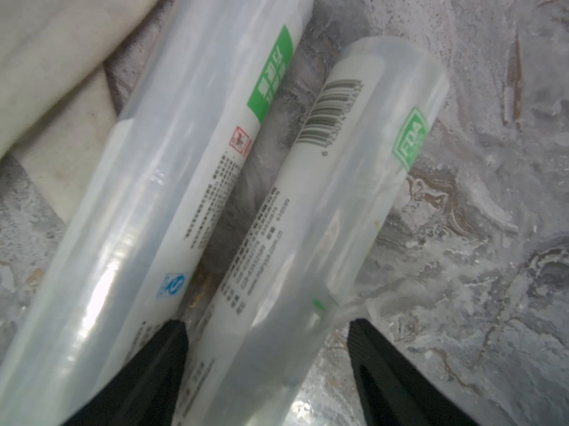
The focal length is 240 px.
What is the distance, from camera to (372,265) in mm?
141

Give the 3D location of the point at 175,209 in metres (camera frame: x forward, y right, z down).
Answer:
(0.077, -0.036, -0.001)

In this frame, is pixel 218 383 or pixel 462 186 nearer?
pixel 218 383

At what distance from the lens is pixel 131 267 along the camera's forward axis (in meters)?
0.07

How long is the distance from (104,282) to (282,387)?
66 mm

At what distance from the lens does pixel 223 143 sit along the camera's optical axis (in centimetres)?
8.2

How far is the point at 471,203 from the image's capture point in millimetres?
151

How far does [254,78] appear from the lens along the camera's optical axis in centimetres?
8.3

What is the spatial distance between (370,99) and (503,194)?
125 millimetres

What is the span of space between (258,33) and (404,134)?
6.3 cm

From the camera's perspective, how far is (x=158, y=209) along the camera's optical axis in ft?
0.25

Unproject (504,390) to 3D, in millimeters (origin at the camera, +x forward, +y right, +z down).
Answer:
(164, 136, 103)

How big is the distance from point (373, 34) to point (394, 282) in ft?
0.43

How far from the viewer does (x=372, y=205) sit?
0.287 ft

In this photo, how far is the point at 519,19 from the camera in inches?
5.87

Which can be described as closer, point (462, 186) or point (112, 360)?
point (112, 360)

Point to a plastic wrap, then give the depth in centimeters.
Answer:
(338, 184), 8.3 centimeters

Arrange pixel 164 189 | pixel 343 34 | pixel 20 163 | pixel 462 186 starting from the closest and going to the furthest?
1. pixel 164 189
2. pixel 20 163
3. pixel 343 34
4. pixel 462 186
